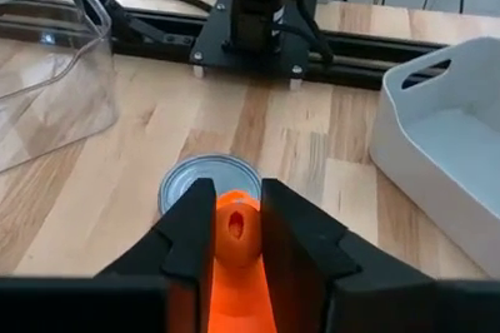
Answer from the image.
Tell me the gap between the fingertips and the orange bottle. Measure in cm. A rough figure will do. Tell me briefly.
Close to 3 centimetres.

